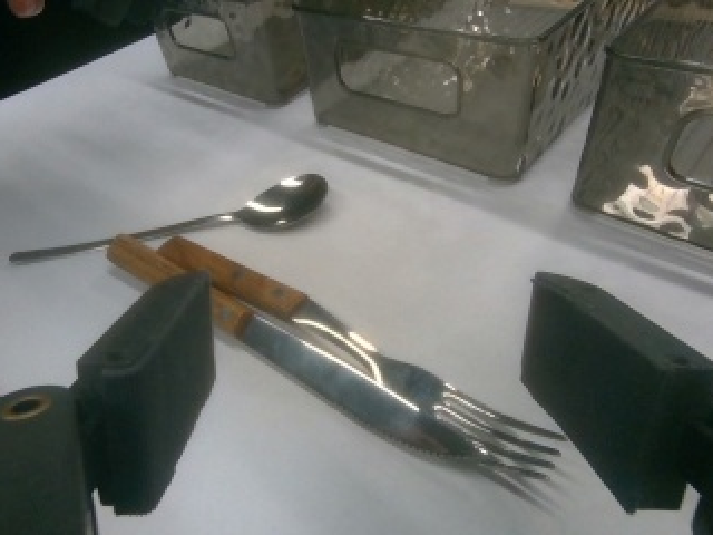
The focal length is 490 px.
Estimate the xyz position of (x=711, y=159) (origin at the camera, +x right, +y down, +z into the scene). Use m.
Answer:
(0.171, -0.052, 0.245)

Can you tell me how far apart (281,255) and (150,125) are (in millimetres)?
197

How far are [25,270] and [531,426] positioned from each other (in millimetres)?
264

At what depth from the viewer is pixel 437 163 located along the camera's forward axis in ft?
0.95

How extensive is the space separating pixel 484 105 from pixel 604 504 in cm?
17.9

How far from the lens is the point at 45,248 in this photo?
0.27m

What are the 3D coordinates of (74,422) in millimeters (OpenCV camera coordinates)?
(-36, 20, 59)

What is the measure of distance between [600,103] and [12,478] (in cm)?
23.2

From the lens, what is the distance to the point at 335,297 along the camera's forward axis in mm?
222

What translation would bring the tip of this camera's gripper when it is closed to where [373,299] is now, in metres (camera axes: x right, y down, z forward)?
(0.006, 0.008, 0.107)

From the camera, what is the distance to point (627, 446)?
0.249 ft

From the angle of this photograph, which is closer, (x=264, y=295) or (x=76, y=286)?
(x=264, y=295)

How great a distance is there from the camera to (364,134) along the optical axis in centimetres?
31.4

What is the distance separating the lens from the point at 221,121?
35.7 centimetres

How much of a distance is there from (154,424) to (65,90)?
18.78 inches

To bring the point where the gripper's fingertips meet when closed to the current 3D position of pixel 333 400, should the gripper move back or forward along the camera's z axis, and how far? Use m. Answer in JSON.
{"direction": "forward", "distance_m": 0.070}

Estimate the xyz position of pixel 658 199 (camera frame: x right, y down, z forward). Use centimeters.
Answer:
(13.0, -2.9, 21.8)

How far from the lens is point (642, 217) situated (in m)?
0.23

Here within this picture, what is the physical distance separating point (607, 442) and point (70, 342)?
221mm

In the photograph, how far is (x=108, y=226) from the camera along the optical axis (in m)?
0.28

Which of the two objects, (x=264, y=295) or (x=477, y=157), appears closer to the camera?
(x=264, y=295)

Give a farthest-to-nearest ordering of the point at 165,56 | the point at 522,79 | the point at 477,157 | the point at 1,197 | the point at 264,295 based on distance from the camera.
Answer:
the point at 165,56
the point at 1,197
the point at 477,157
the point at 522,79
the point at 264,295

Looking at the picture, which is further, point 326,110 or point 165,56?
point 165,56

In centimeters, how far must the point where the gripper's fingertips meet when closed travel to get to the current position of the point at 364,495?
8.3

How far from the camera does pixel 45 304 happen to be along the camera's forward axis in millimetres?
236

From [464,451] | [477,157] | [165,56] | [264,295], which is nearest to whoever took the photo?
[464,451]

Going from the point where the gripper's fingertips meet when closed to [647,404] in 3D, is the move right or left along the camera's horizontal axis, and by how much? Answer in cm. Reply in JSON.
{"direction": "right", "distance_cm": 4.0}
